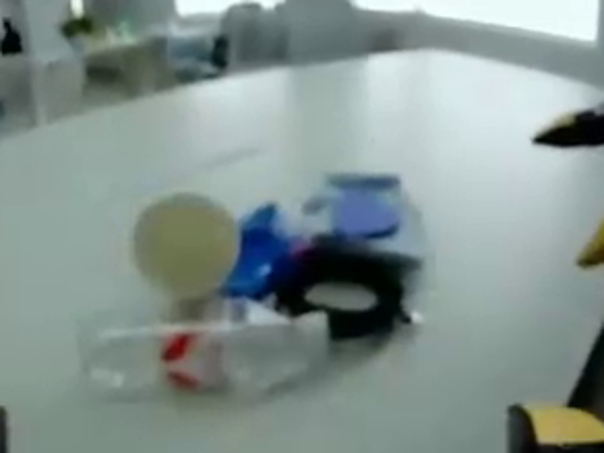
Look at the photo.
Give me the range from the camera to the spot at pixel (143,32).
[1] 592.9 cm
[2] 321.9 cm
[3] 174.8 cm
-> [2] 321.9 cm
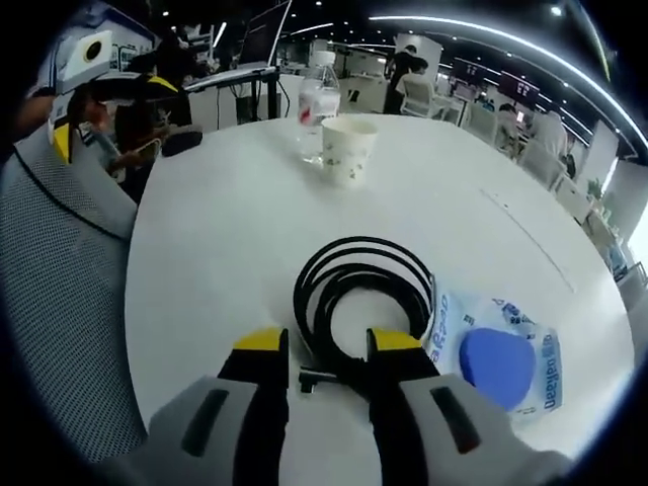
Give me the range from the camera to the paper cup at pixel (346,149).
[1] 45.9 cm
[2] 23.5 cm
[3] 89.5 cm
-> [2] 23.5 cm
